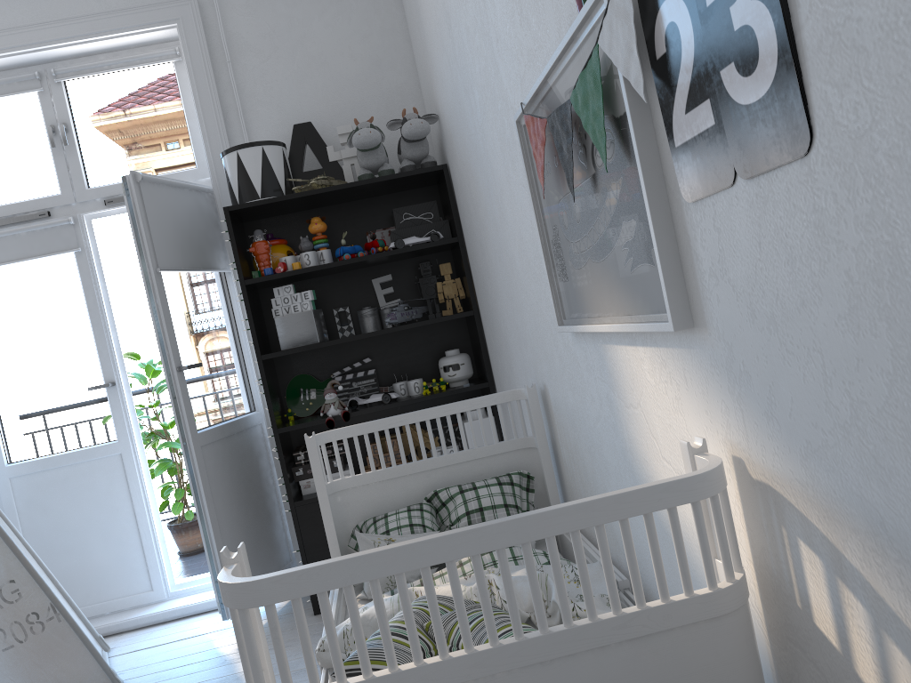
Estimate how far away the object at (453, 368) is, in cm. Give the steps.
Edges: (456, 348), (456, 387)
Actual span ~ 16.8 cm
Span in the image = 387 - 348 = 39 px
Focal length ~ 790 px
Distance from the camera = focal length * actual span / span in the image = 790 * 16.8 / 39 = 340.3 cm
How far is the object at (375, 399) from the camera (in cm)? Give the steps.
Edges: (346, 404), (397, 395)
Actual span ~ 21.6 cm
Span in the image = sqrt((397 - 346)**2 + (404 - 395)**2) = 52 px
Distance from the camera = focal length * actual span / span in the image = 790 * 21.6 / 52 = 328.2 cm
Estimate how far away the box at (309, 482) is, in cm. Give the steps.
Edges: (298, 483), (349, 469)
Actual span ~ 22.6 cm
Span in the image = sqrt((349 - 298)**2 + (483 - 469)**2) = 53 px
Distance from the camera = focal length * actual span / span in the image = 790 * 22.6 / 53 = 336.9 cm
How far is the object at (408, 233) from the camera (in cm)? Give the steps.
Edges: (377, 242), (449, 228)
Actual span ~ 32.7 cm
Span in the image = sqrt((449 - 377)**2 + (242 - 228)**2) = 73 px
Distance from the camera = focal length * actual span / span in the image = 790 * 32.7 / 73 = 353.9 cm
